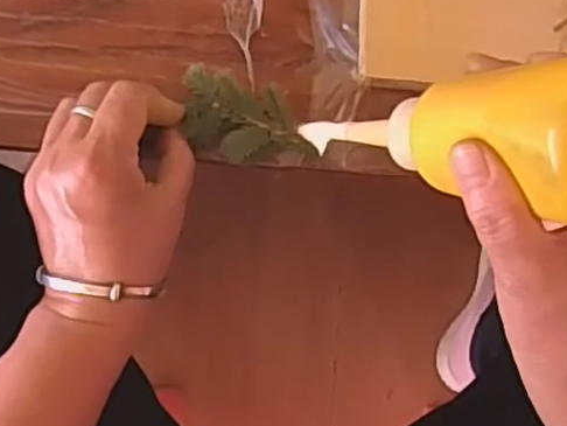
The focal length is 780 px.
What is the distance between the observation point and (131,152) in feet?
1.220

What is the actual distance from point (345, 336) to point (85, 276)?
49.7 centimetres

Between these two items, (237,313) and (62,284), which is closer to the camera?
(62,284)

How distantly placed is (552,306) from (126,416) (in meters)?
0.317

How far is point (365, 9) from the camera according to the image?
1.405 feet

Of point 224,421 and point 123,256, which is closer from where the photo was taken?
point 123,256

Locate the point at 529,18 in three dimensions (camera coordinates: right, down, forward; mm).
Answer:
(134, -105, 426)

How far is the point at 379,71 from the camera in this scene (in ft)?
1.388

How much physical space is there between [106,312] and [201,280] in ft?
1.455

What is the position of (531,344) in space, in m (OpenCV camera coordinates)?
(0.096, 0.051, 0.292)

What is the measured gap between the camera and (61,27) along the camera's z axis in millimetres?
437

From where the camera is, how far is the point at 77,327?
1.212 feet

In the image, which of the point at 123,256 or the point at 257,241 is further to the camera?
the point at 257,241

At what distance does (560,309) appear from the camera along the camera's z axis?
281mm

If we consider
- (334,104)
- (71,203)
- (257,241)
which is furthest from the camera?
(257,241)

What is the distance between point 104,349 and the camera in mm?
372

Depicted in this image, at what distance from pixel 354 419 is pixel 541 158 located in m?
0.647

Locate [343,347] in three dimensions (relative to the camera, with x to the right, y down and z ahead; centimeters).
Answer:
(6.6, 14.7, 84.0)

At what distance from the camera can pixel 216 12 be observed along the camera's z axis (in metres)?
0.440

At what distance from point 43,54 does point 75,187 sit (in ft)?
0.348

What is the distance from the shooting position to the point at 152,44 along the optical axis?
43.9cm

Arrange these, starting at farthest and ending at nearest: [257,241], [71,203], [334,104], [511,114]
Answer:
[257,241]
[334,104]
[71,203]
[511,114]
